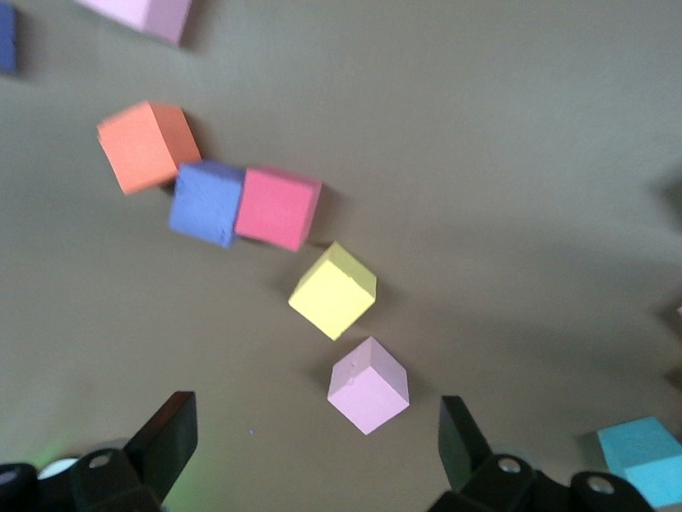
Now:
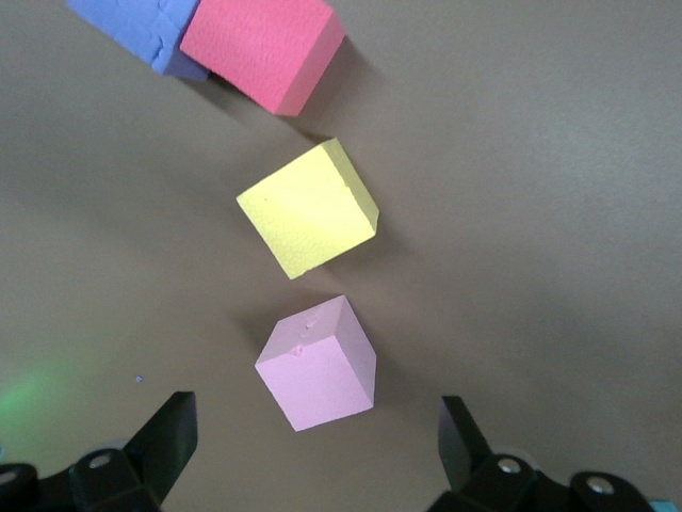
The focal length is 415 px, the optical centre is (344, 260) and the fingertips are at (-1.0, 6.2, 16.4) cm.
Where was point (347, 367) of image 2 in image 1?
[385, 384]
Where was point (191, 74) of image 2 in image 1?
[242, 240]
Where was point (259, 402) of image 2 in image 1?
[337, 424]
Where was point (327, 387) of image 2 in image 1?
[376, 400]
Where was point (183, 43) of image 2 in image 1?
[236, 228]
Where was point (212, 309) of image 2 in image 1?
[288, 370]
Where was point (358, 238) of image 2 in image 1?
[365, 305]
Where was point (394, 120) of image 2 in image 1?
[368, 220]
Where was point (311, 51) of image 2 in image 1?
[307, 212]
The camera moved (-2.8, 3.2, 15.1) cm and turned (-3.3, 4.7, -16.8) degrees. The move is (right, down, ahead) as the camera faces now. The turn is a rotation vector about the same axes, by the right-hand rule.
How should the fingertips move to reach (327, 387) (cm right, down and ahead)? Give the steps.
In image 1: (376, 400)
Lens distortion: small, but the point shifts too little to triangulate reliably
Estimated depth ≈ 27.2 cm
Right of the camera = (x − centre x) × depth / focal length = (327 − 344) × 27.2 / 415 = -1.1 cm
Down from the camera = (y − centre y) × depth / focal length = (387 − 260) × 27.2 / 415 = 8.3 cm
Offset = (right, down, depth) − fingertips = (-1.1, 8.3, 27.2) − (-1.0, 6.2, 16.4) = (-0.1, 2.1, 10.8) cm
Is that point where the fingertips would close? no
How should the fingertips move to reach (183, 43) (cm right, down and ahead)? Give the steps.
In image 1: (236, 228)
Lens distortion: small
Corrected for the turn = (236, 228) rotated by (3.3, -4.7, 16.8) degrees = (216, 167)
Parallax in y = 167 − 43 = 124 px
Pixels from centre = 167 − 260 = -93 px
Depth = (focal length × move down − pixels from centre × move ahead) / parallax = (415 × 3.2 − (-93) × 15.1) / 124 = (1328 − (-1404.3)) / 124 = 2732.3 / 124 = 22.0 cm
Right of the camera ≈ -8.6 cm
Down from the camera ≈ -11.7 cm
Offset = (right, down, depth) − fingertips = (-8.6, -11.7, 22.0) − (-1.0, 6.2, 16.4) = (-7.6, -17.9, 5.6) cm
Is that point where the fingertips would close? no
